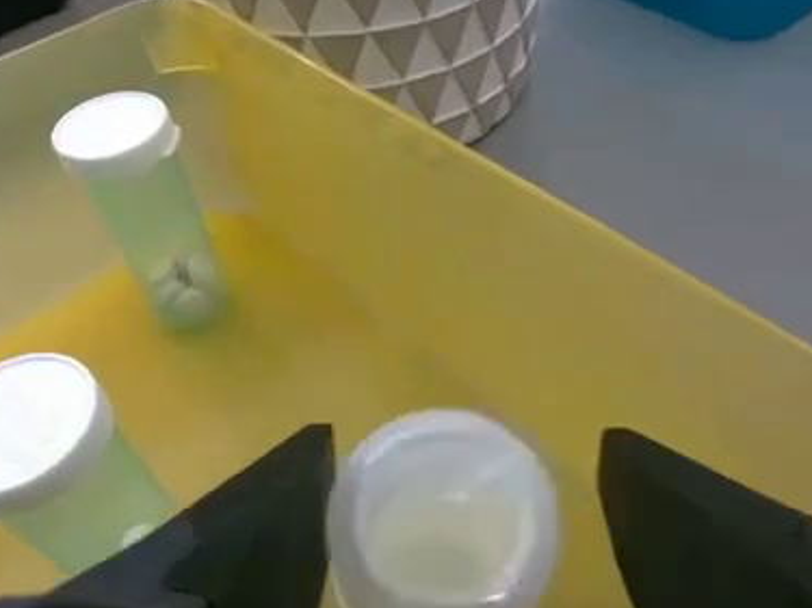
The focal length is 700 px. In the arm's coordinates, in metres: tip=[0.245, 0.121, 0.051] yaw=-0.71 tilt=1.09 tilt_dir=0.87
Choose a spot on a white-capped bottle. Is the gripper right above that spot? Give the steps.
White-capped bottle: pixel (442, 550)
Going straight down, the gripper lands at: (471, 455)
Offset right in the image ≈ -0.005 m
Offset up in the image ≈ -0.019 m
Image right, in the arm's axes = (cos(yaw), sin(yaw)) = (cos(-0.71), sin(-0.71)) = (0.758, -0.652)
Image up, in the arm's axes = (-sin(yaw), cos(yaw)) = (0.652, 0.758)
Move = offset right · image right + offset up · image up = -0.005 · (0.758, -0.652) + (-0.019) · (0.652, 0.758) = (-0.016, -0.011) m
Goal = tip + move = (0.245, 0.121) + (-0.016, -0.011) = (0.229, 0.110) m
Distance to move = √((-0.016)² + (-0.011)²) = 0.019 m
Lined up (within 0.02 m)? 0.019 < 0.02, so yes
